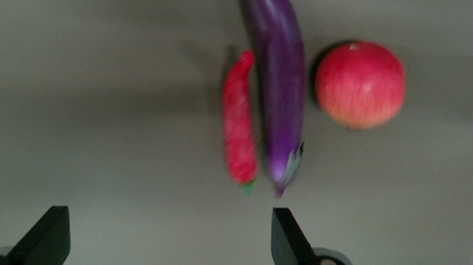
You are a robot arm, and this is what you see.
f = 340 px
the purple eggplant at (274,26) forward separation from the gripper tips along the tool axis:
13.5 centimeters.
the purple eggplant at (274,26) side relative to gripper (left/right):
Right.
